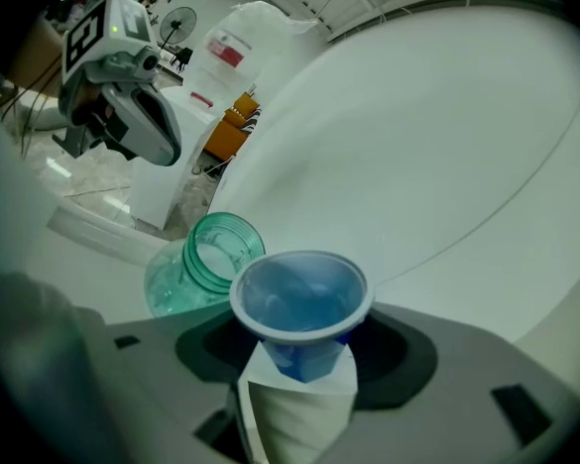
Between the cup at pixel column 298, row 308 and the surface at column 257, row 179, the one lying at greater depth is the surface at column 257, row 179.
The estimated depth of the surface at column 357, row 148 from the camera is 20.4cm.
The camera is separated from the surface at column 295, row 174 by 31.6cm.
